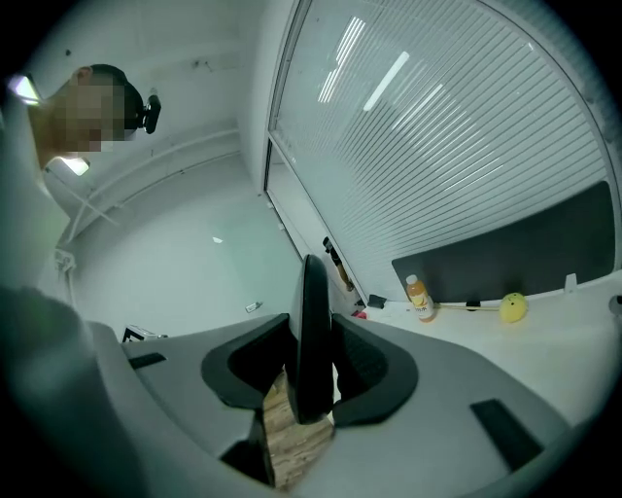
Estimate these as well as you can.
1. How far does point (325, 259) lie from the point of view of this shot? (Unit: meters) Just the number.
2.135
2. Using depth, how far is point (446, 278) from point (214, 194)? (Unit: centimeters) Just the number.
239.6
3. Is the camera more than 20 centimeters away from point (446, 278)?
yes
